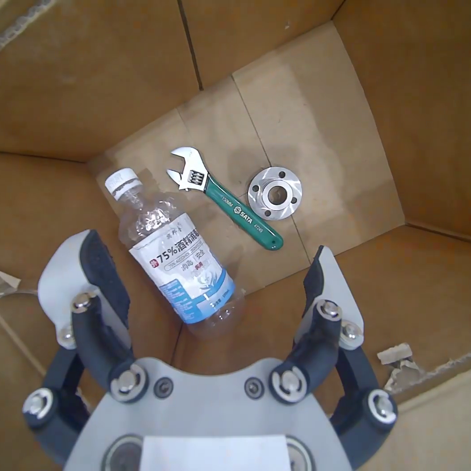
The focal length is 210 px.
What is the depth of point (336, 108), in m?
0.205
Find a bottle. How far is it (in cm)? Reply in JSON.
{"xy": [160, 236], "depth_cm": 19.0}
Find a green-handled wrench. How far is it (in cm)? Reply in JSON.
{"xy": [194, 177], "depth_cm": 22.3}
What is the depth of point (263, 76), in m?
0.202
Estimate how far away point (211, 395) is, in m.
0.058
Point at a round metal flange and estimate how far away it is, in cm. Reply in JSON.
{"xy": [275, 190], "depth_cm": 22.4}
